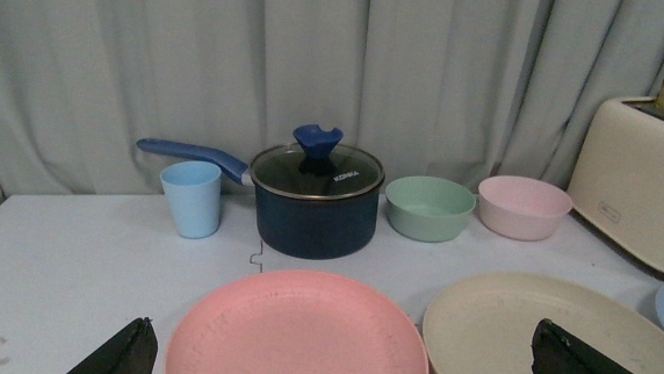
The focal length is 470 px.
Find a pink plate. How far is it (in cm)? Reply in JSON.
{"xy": [295, 369], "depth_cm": 41.9}
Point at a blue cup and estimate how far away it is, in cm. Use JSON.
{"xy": [192, 198], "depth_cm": 56.6}
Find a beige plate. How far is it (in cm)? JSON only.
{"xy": [500, 345], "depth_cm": 43.5}
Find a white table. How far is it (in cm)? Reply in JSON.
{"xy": [60, 278], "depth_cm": 54.1}
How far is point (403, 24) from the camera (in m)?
0.555
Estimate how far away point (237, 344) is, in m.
0.444
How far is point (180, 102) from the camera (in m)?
0.610
